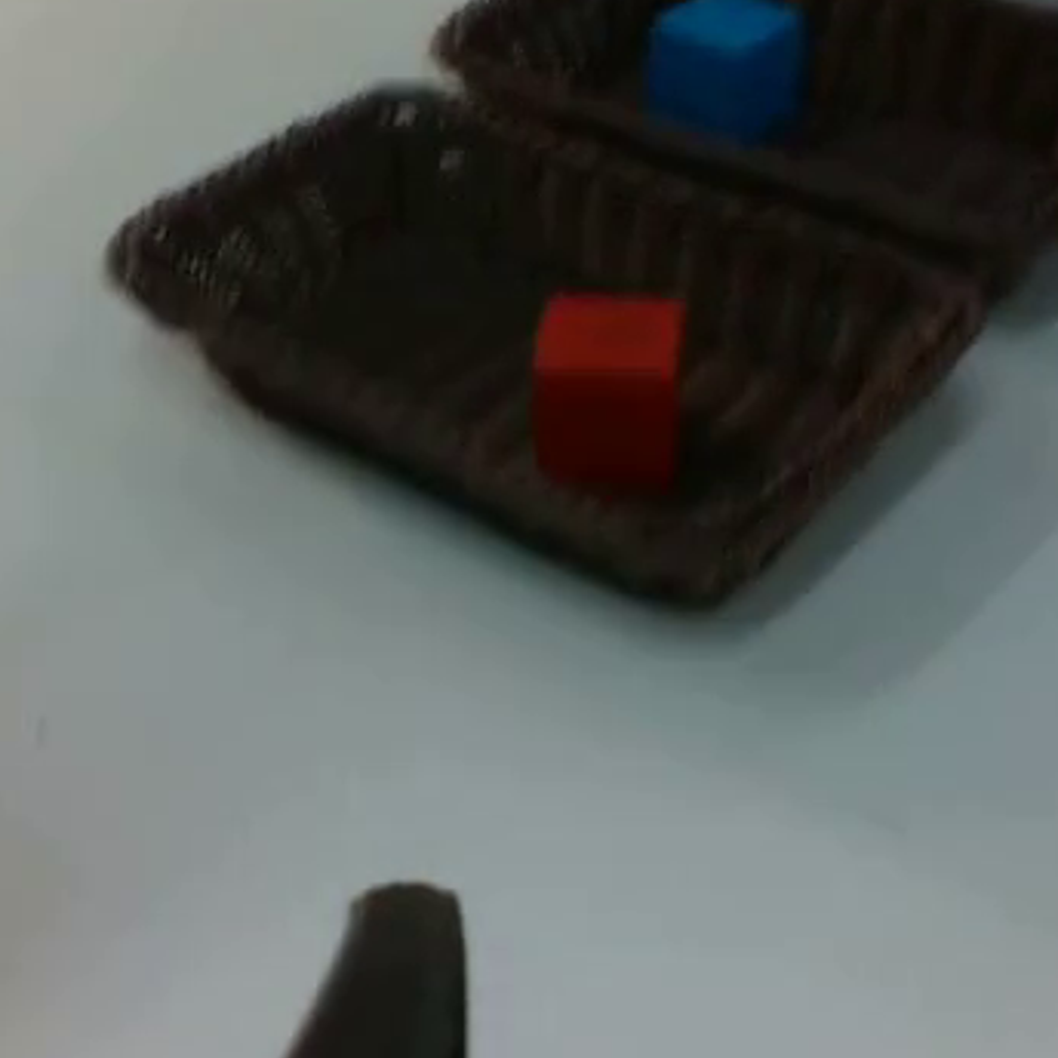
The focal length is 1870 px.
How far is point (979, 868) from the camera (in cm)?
54.3
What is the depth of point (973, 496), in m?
0.67
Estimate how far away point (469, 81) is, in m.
0.80
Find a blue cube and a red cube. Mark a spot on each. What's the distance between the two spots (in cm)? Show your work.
Blue cube: pixel (727, 53), depth ≈ 80.3 cm
Red cube: pixel (610, 352), depth ≈ 63.9 cm
Gap in the image plane ≈ 15.5 cm
Depth gap = 80.3 - 63.9 = 16.4 cm
Distance = sqrt(gap in the image plane^2 + depth gap^2) = sqrt(15.5^2 + 16.4^2) = 22.6 cm
